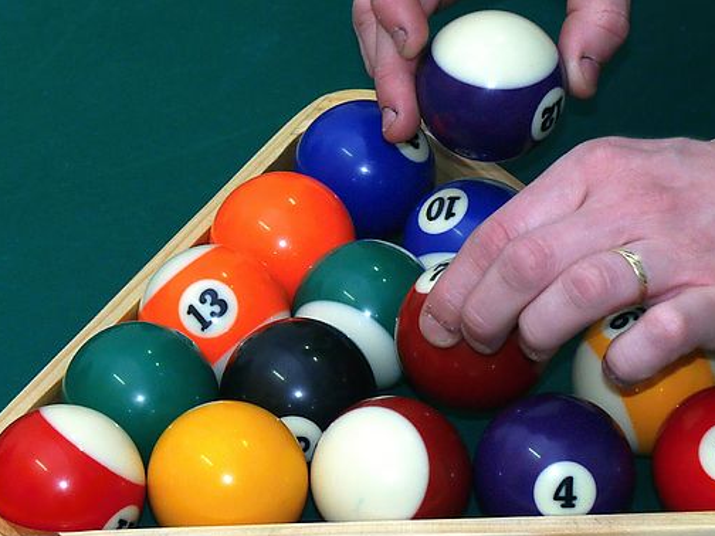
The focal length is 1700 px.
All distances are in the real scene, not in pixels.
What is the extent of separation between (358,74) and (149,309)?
0.68m

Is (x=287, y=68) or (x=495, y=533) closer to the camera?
(x=495, y=533)

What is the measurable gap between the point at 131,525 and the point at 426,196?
708 mm

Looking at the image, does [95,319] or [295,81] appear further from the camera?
[295,81]

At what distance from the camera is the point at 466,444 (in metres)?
2.21

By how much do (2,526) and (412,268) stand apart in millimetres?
668

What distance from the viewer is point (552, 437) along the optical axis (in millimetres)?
2011

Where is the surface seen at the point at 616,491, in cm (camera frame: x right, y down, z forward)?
(31, 27, 201)

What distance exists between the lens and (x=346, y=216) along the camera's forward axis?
96.6 inches

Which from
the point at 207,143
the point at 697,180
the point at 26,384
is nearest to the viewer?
the point at 697,180

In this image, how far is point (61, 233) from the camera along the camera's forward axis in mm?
2466

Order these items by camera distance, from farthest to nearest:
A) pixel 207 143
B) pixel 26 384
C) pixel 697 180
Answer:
pixel 207 143 > pixel 26 384 > pixel 697 180

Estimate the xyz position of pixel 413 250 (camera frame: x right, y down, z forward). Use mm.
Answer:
(80, -25, 2434)

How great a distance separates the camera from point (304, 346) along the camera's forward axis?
2.13m

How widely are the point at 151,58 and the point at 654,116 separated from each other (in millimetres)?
820

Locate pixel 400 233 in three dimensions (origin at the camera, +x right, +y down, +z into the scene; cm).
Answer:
(7, -5, 257)

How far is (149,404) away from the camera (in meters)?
2.12

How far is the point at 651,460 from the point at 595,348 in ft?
0.53

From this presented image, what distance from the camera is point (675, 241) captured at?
1.84 meters

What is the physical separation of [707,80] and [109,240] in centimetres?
99

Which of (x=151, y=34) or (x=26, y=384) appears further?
(x=151, y=34)

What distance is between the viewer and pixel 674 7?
287 centimetres

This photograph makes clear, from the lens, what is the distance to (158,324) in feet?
7.40
